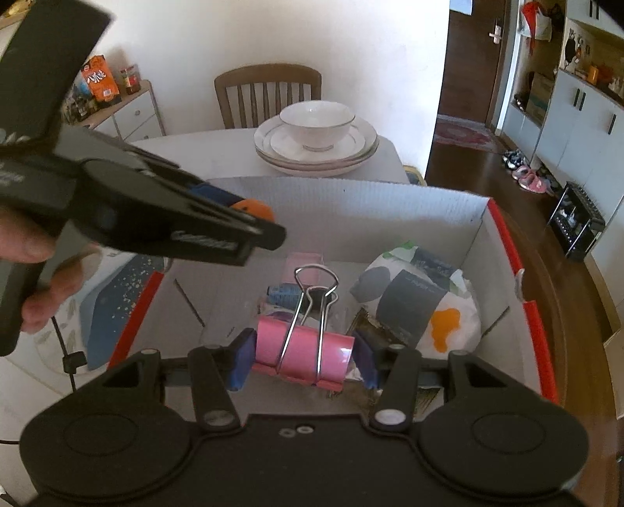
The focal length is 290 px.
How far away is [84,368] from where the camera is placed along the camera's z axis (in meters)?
0.249

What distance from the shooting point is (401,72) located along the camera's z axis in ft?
3.050

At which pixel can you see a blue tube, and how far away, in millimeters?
(283,290), 274 millimeters

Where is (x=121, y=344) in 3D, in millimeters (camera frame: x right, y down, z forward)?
(-120, 51, 157)

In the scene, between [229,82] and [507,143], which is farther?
[507,143]

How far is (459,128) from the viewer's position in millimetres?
2241

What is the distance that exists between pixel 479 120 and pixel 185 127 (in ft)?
9.010

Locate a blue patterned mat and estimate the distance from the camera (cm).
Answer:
(114, 304), 30.6 cm

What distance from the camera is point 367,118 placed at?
3.679 feet

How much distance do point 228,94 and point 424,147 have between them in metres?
0.905

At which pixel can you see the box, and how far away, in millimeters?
(350, 202), 265 millimeters

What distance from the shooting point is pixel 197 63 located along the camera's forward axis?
96.3cm

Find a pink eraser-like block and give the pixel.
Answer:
(304, 259)

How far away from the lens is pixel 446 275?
0.679 ft

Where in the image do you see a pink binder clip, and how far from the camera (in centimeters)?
(304, 351), 12.8 centimeters

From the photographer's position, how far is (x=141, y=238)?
3.56 inches

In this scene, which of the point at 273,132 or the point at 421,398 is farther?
the point at 273,132

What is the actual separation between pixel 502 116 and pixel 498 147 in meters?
0.417

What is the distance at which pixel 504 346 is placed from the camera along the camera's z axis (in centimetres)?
18.3

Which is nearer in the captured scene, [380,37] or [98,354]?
[98,354]

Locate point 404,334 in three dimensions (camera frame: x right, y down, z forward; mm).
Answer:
(78, 54, 218)

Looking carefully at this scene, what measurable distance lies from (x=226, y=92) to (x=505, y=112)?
260.3cm
